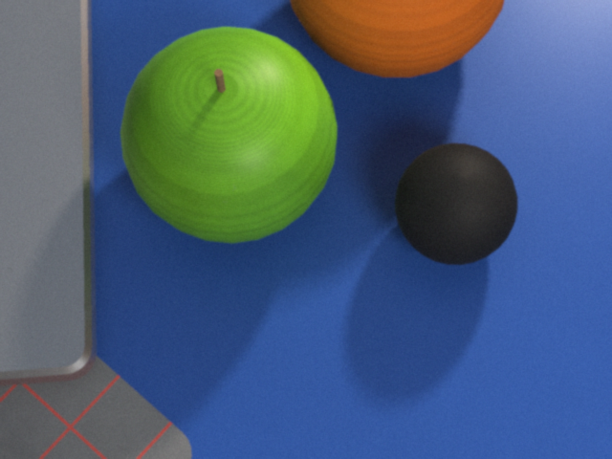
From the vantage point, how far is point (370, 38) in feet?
1.279

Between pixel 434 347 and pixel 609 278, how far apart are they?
64 millimetres

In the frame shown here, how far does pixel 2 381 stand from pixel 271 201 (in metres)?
0.106

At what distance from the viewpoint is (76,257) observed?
1.316ft

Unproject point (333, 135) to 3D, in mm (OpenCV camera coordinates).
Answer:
(9, -30, 385)

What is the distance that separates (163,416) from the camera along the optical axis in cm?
39.4

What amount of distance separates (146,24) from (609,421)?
8.45 inches

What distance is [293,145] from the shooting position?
0.368 meters

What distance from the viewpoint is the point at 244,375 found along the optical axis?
15.69 inches

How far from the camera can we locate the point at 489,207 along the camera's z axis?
379mm

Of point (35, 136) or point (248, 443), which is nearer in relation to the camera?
point (248, 443)

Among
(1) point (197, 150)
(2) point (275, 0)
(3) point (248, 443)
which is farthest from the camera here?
(2) point (275, 0)

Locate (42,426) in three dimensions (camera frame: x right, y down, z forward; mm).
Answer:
(-85, 64, 393)

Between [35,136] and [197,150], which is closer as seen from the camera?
[197,150]

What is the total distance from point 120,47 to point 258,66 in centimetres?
9.3

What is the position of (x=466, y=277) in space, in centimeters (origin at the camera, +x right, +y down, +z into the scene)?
(5.4, 1.6, 40.9)

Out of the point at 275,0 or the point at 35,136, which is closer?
the point at 35,136

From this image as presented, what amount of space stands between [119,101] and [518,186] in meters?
0.144

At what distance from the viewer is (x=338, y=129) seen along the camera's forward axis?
0.430m

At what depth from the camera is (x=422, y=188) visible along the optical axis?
382 millimetres

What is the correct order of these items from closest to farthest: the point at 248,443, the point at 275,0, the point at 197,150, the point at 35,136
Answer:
1. the point at 197,150
2. the point at 248,443
3. the point at 35,136
4. the point at 275,0

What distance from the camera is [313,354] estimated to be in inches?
15.77

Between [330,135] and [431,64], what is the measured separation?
0.047 metres
